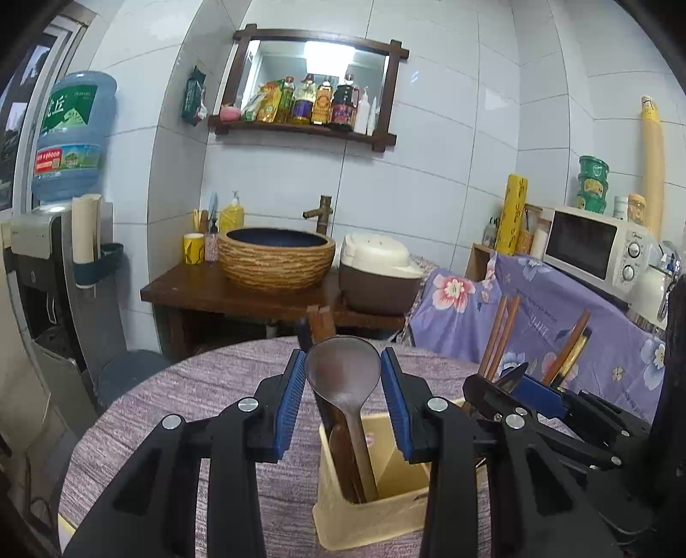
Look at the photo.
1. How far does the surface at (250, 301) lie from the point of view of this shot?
Looks like 68.2 cm.
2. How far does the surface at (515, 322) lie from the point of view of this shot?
Looks like 83.8 cm.
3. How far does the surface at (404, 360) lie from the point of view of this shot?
Looks like 51.6 cm.
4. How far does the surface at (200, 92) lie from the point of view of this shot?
Looks like 60.2 cm.
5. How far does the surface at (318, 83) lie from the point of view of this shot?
Looks like 82.7 cm.
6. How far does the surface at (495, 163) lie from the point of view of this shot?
Looks like 106.2 cm.
